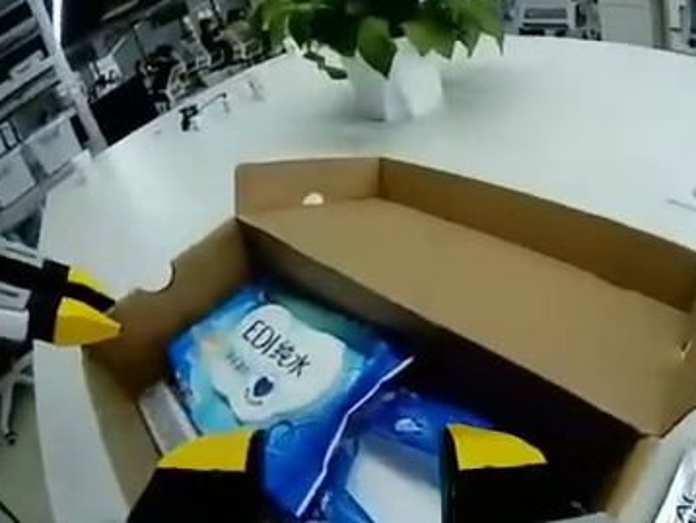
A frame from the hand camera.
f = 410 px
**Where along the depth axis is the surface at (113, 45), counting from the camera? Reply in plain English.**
The range from the camera to the surface at (113, 45) is 491.3cm.

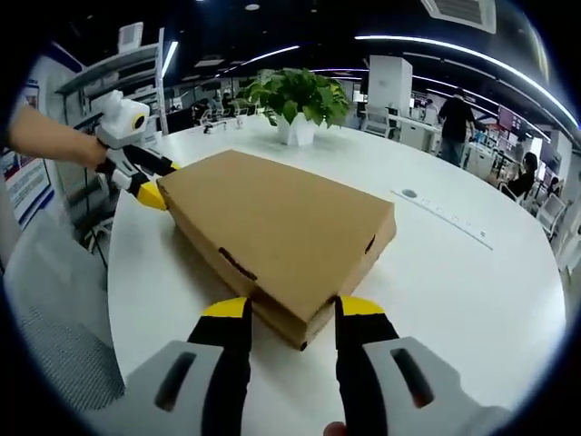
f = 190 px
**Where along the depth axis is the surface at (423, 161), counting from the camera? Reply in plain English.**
The range from the camera to the surface at (423, 161) is 61.7cm.

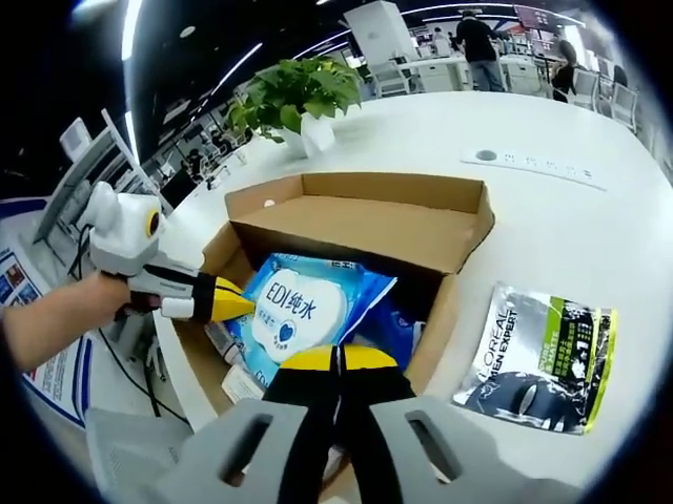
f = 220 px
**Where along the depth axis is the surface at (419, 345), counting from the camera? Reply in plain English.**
The range from the camera to the surface at (419, 345) is 9.8cm.

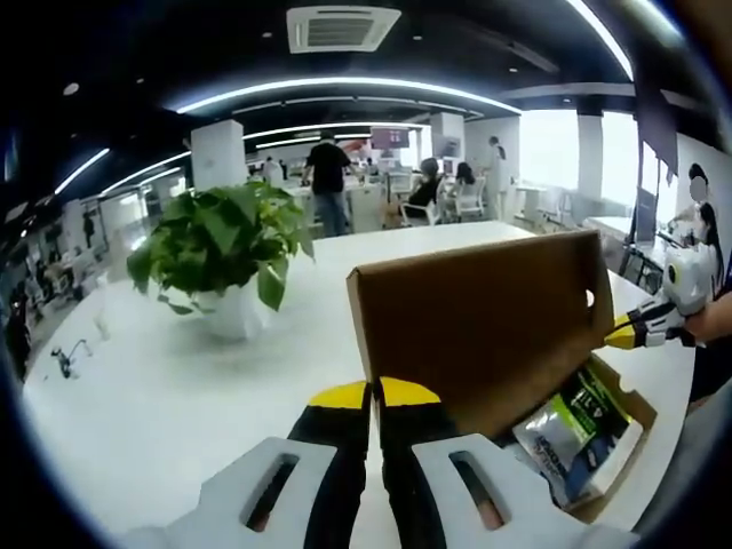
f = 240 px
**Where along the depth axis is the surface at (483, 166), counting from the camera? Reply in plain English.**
The range from the camera to the surface at (483, 166) is 329.9cm.

